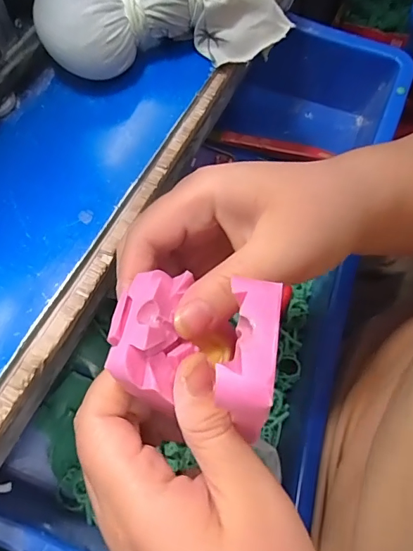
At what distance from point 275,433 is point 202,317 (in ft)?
0.598

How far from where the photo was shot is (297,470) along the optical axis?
30.2 centimetres

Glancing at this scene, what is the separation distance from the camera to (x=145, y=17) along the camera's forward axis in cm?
23.6

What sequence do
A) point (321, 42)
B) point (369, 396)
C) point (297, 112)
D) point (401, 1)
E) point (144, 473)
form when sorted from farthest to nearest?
point (401, 1)
point (297, 112)
point (321, 42)
point (369, 396)
point (144, 473)

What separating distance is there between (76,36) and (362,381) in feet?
0.892

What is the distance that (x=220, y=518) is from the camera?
0.147 m

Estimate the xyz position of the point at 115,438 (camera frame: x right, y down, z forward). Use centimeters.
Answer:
(-3.3, 5.7, 15.4)

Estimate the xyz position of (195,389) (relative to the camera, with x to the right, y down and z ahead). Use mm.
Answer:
(-5, 40, 157)

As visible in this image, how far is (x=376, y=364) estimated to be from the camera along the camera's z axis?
30.3 centimetres

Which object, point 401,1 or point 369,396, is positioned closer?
point 369,396

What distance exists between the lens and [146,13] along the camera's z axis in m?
0.235

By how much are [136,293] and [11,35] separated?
0.188 metres

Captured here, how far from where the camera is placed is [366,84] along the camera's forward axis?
39.8 centimetres

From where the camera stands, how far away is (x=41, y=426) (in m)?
0.307

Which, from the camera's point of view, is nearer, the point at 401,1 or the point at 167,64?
the point at 167,64

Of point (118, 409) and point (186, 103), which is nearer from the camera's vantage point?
point (118, 409)

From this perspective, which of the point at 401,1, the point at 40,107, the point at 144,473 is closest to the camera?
the point at 144,473

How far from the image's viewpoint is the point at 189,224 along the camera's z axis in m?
0.182

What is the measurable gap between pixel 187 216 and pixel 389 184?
9.6 centimetres

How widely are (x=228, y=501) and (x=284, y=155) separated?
0.324 m

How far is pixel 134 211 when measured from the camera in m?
0.229

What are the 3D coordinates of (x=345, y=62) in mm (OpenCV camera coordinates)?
(117, -185, 389)

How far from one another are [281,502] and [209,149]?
0.309 m
